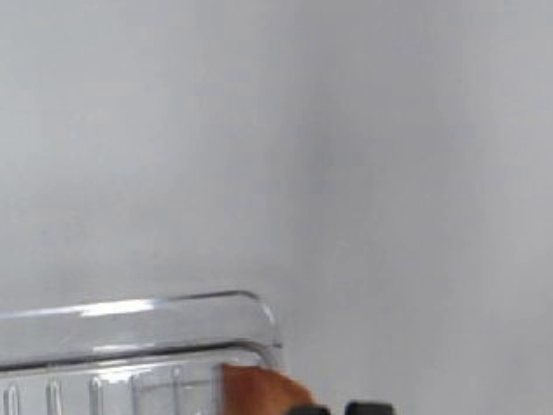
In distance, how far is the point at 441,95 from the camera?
0.250 m

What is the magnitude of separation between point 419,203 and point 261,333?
0.192ft

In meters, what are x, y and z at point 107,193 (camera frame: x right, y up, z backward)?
(-0.047, 0.004, -0.245)

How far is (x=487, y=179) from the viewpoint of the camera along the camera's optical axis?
0.818ft

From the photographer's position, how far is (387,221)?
0.811 feet

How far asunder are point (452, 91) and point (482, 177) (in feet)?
0.087

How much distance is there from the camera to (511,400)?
0.805 feet

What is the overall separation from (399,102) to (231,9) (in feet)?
0.179

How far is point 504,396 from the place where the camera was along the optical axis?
245 millimetres

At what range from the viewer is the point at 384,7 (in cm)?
25.1

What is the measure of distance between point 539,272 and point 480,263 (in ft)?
0.059

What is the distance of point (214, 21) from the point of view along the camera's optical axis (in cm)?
24.9

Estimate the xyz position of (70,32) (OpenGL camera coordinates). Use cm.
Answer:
(-5.7, 4.8, -24.7)

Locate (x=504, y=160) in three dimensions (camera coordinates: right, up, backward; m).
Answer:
(0.067, 0.014, -0.250)

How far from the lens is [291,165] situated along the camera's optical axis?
247 mm

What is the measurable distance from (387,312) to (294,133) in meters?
0.058

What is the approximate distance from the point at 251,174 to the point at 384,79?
4.7 cm

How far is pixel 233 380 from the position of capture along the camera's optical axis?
0.788ft
